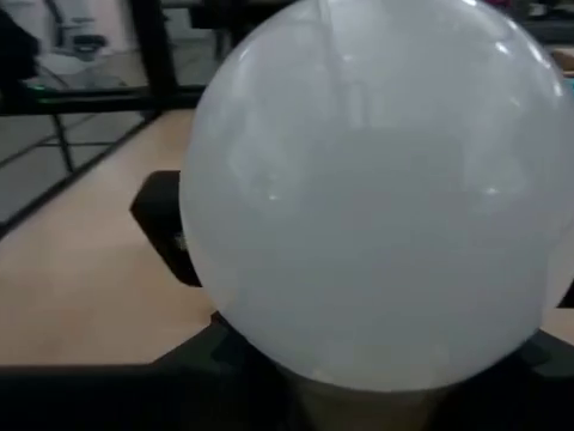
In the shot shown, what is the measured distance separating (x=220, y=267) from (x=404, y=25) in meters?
0.049

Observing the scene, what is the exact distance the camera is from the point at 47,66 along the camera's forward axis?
67.2cm

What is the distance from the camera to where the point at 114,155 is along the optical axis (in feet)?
1.561

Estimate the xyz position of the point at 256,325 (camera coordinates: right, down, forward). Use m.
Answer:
(-0.005, 0.018, 0.064)

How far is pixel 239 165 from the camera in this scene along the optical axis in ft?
0.204

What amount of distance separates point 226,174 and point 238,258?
0.53 inches

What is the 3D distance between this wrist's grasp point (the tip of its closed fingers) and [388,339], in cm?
5.1

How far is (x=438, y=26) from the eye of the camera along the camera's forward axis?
6.1cm

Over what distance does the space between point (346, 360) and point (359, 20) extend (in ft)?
0.178

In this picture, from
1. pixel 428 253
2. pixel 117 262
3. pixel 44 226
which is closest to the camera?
pixel 428 253

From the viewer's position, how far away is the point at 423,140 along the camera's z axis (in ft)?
0.183

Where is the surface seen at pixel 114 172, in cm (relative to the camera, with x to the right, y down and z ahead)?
(-18.1, -4.5, 42.7)

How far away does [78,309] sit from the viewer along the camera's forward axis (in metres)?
0.243

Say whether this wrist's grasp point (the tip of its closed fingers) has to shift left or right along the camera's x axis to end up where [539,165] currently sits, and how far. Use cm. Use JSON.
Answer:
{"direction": "right", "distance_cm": 1.9}

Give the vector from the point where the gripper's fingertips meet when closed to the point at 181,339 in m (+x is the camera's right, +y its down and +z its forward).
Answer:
(-0.076, 0.047, 0.106)

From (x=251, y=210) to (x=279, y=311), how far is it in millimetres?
16

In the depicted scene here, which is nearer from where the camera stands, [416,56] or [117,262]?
[416,56]

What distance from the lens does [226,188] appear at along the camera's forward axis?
0.063 metres

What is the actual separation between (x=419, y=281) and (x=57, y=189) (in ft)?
1.387

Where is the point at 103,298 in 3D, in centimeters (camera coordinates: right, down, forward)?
(-11.3, 5.1, 25.0)

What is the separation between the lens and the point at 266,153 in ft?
0.199

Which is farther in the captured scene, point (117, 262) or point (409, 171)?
point (117, 262)

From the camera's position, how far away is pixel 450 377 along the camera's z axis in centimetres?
6.0

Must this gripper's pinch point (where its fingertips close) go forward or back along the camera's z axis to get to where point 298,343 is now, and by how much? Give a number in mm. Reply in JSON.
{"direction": "back", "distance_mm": 47}

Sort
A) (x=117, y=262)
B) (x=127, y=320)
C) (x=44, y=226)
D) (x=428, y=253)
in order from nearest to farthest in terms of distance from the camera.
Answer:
(x=428, y=253)
(x=127, y=320)
(x=117, y=262)
(x=44, y=226)

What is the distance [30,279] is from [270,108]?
10.98 inches
